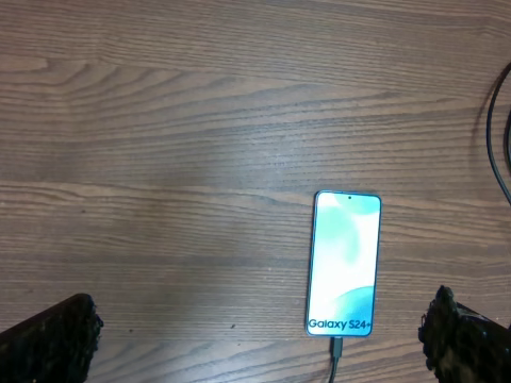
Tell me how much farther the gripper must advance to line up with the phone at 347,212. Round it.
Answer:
26 cm
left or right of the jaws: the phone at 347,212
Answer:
right
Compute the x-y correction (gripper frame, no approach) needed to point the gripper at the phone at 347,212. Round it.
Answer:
9 cm to the right; 11 cm down
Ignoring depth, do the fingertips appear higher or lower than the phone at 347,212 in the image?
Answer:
lower
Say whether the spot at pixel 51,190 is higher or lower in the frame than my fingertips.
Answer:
higher
